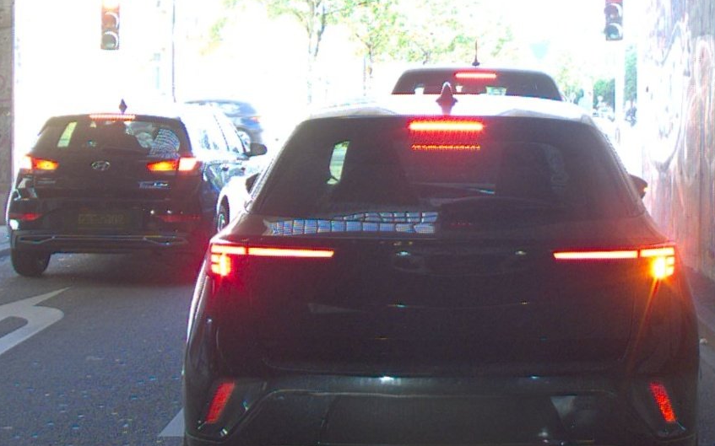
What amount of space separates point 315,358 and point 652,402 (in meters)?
1.09

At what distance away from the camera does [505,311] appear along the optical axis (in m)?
4.29

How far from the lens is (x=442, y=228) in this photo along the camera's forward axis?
170 inches

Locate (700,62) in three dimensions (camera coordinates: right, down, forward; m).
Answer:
(3.06, -1.36, 11.93)

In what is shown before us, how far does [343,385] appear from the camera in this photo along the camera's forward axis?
422cm

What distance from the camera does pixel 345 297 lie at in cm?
437

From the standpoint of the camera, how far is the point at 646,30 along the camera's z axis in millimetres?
15236

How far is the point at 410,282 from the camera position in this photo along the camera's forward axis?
14.2ft

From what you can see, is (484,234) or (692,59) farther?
(692,59)

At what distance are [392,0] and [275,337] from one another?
185 ft

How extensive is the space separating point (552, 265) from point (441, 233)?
36 cm

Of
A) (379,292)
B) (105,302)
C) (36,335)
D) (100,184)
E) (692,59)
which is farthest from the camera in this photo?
(692,59)

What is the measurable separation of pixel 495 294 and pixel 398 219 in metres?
0.41

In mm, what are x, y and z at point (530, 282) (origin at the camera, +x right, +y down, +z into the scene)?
(538, 176, 4244)

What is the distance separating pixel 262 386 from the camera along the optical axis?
14.6 ft

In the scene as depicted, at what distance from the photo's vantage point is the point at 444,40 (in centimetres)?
7803

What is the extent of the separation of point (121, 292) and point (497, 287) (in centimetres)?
724

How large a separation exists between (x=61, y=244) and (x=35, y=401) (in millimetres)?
4511

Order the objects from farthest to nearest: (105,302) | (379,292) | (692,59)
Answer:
1. (692,59)
2. (105,302)
3. (379,292)

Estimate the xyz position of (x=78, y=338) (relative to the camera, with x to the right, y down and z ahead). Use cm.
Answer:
(-176, 69, 901)

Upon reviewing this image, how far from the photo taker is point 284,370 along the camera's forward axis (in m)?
4.44

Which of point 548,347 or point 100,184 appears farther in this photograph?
point 100,184
